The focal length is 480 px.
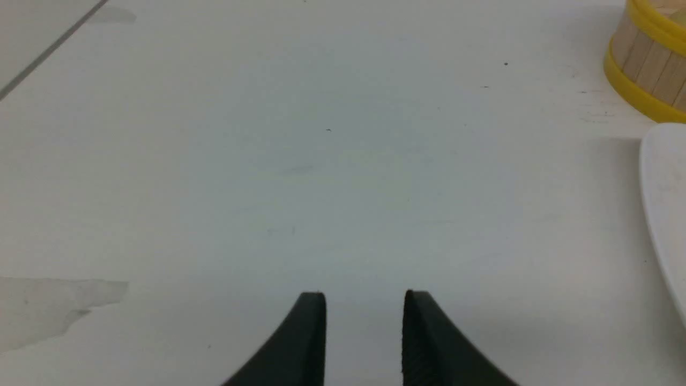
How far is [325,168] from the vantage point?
0.33 meters

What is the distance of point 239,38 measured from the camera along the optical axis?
1.569 feet

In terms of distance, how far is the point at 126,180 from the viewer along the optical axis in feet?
1.06

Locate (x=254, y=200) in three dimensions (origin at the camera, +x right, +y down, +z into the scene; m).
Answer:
(-0.058, 0.001, 0.308)

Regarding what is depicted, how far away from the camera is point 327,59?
0.45 m

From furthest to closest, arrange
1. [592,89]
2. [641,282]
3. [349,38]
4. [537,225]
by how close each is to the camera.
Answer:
1. [349,38]
2. [592,89]
3. [537,225]
4. [641,282]

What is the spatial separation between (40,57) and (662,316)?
525 mm

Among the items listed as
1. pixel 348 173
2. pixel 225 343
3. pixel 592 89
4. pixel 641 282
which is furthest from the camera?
pixel 592 89

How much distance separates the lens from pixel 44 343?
235mm

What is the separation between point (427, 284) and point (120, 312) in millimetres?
160

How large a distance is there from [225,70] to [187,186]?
0.508 feet

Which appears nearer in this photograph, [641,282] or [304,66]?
[641,282]

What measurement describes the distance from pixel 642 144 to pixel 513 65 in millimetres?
152

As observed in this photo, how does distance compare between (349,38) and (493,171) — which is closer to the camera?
(493,171)

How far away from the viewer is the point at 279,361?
0.08 metres

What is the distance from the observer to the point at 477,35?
1.585 feet

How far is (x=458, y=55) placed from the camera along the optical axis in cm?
45.1

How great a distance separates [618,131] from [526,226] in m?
0.14

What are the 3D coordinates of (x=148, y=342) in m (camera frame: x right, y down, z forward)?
(-0.095, 0.069, 0.235)

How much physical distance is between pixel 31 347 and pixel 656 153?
15.29 inches

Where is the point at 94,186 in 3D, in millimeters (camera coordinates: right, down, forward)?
(-164, -8, 319)

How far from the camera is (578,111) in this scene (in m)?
0.38

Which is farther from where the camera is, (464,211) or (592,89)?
(592,89)
